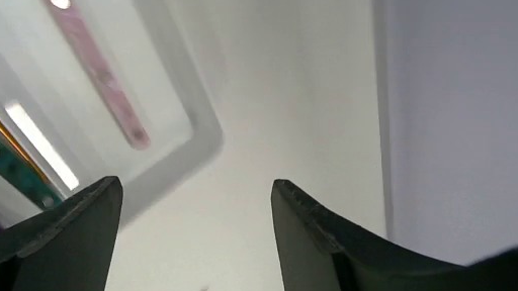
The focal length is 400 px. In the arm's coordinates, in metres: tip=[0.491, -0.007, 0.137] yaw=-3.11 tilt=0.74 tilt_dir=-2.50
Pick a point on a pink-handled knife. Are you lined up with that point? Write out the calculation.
Pink-handled knife: at (94, 60)
Going straight down, the gripper lands at: (88, 98)
Gap right in the image ≈ 0.007 m
Gap up in the image ≈ 0.022 m
Image right, in the arm's axes = (cos(yaw), sin(yaw)) = (cos(-3.11), sin(-3.11)) = (-1.000, -0.032)
Image up, in the arm's axes = (-sin(yaw), cos(yaw)) = (0.032, -1.000)
Move = gap right × image right + gap up × image up = 0.007 × (-1.000, -0.032) + 0.022 × (0.032, -1.000) = (-0.006, -0.022) m
Goal = tip + move = (0.491, -0.007) + (-0.006, -0.022) = (0.485, -0.029) m
Length of the move = √((-0.006)² + (-0.022)²) = 0.023 m
Lined up (within 0.02 m)? 0.023 ≥ 0.02, so no
